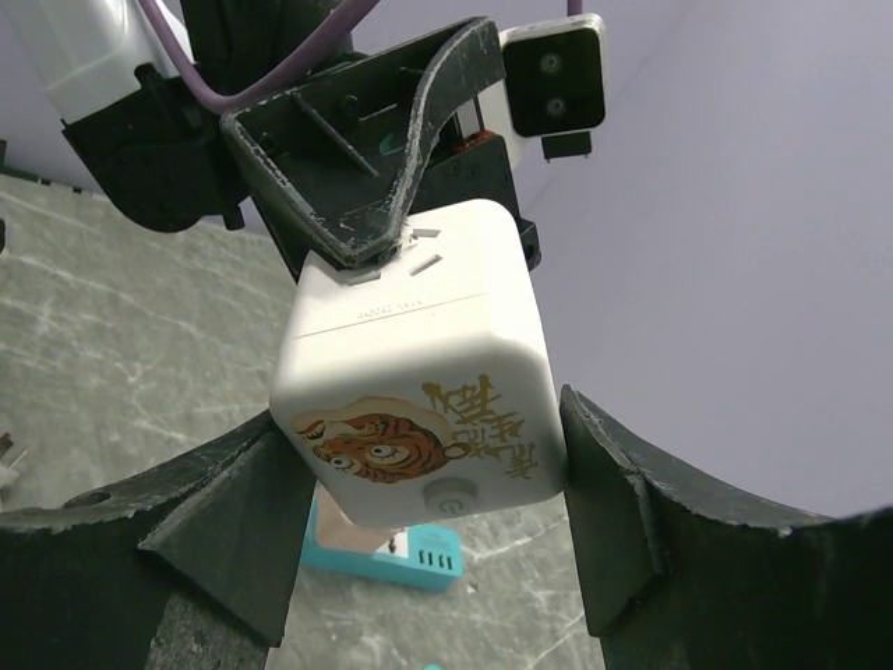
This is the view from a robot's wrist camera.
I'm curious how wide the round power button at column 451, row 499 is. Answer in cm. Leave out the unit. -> 1.2
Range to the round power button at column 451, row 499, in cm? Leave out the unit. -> 12.6
